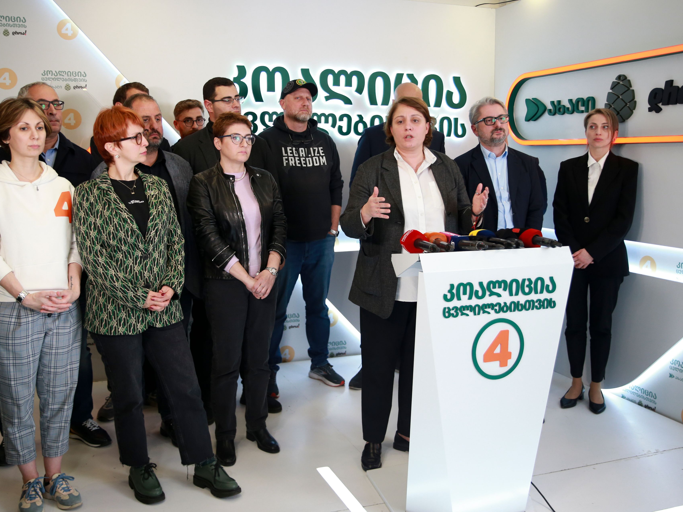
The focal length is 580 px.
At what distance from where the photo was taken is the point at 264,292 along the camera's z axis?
9.51 feet

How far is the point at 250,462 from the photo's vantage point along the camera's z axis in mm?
3035

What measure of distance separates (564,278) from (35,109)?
2.33 metres

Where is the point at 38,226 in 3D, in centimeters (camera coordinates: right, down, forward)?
(-127, -12, 246)

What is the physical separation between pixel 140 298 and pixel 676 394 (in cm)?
318

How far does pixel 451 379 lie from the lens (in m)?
2.25

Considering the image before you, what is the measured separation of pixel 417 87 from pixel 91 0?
2.31m

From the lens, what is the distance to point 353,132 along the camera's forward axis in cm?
473

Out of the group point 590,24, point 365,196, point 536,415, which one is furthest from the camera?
point 590,24

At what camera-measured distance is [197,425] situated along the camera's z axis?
269 cm

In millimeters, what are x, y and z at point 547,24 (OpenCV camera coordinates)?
(1581, -1779, 4458)

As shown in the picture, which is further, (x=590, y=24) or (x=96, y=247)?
(x=590, y=24)

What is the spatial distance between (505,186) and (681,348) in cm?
146

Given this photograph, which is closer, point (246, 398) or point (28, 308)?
point (28, 308)

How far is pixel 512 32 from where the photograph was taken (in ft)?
15.9

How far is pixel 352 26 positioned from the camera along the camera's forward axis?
4620 mm

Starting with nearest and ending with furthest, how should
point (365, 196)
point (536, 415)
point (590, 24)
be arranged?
point (536, 415) < point (365, 196) < point (590, 24)

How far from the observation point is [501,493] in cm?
245

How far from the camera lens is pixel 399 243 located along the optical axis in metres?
2.78

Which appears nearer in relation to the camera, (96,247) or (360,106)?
(96,247)

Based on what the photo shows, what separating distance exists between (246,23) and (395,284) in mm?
2662

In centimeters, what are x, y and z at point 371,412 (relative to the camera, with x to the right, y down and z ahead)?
(15, 78, 290)

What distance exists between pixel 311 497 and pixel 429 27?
3.82 m
